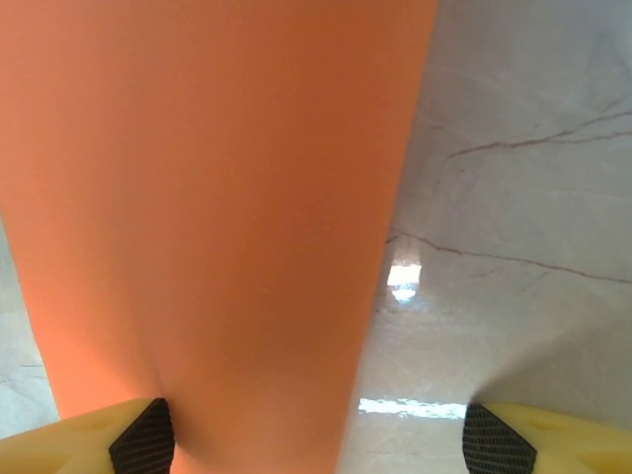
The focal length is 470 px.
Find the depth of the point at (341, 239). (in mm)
Roughly 77 mm.
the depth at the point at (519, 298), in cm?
It's roughly 7.5 cm from the lens.
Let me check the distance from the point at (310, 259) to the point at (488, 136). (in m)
Around 0.034 m, point to point.
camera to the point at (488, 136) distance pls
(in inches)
The camera is 2.5 in from the point at (488, 136).
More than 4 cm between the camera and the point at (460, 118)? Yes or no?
yes
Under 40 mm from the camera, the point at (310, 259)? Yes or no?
no
